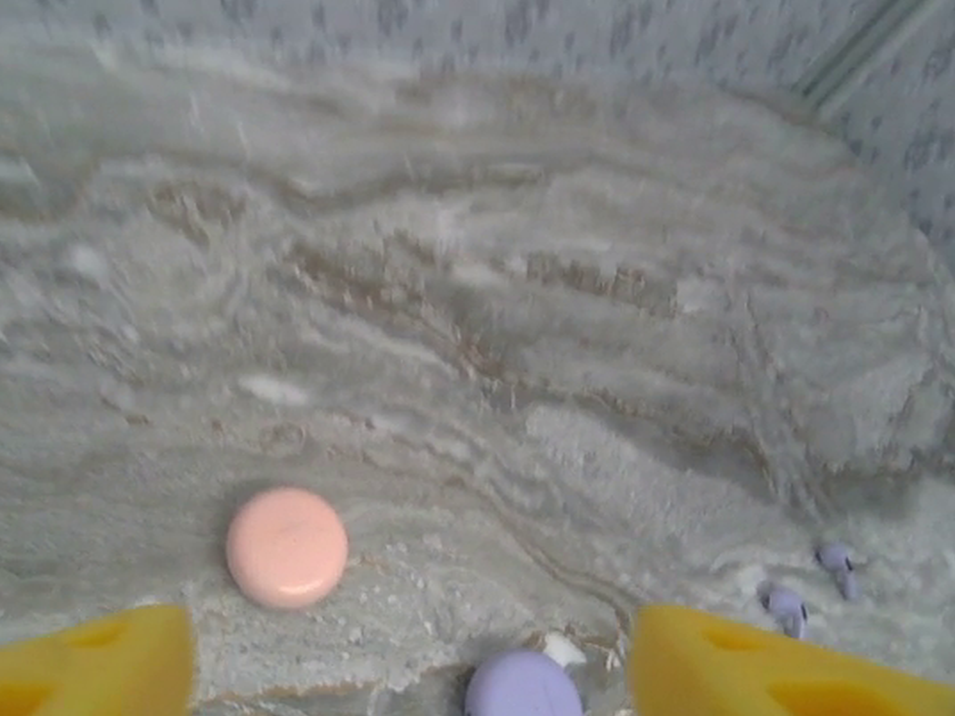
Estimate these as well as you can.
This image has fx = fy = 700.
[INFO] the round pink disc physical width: 2 inches
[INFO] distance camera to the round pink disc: 11 inches
